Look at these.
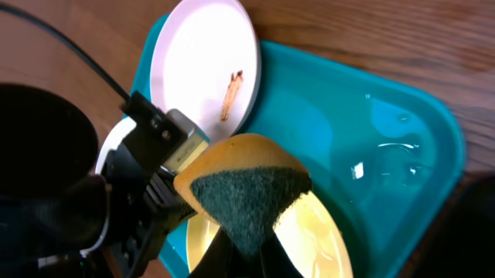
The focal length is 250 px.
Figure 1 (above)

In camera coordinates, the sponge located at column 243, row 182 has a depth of 74 millimeters.
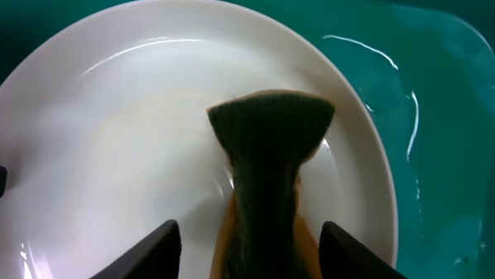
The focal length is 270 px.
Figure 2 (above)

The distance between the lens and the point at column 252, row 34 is 129 millimeters.
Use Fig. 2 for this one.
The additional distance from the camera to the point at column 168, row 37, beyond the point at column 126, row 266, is 73 millimeters.
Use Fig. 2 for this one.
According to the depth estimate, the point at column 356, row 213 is 123 millimeters from the camera.
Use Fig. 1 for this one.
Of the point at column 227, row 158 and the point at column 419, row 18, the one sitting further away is the point at column 419, row 18.
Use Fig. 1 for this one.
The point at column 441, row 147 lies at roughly 169 millimeters from the camera.
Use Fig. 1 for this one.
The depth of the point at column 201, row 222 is 295 millimeters.
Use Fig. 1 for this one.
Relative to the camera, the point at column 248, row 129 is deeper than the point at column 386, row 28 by 75 millimeters.
